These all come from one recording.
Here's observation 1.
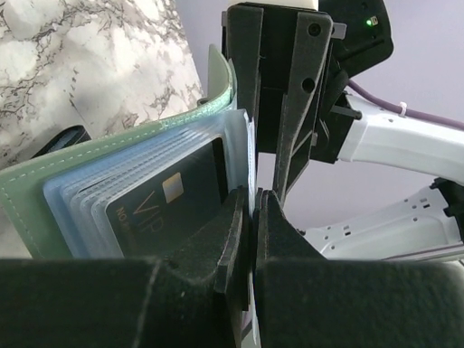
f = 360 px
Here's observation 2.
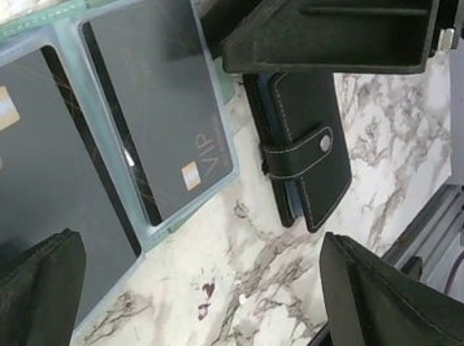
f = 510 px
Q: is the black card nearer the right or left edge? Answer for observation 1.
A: left
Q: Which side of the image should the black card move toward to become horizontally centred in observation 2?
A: right
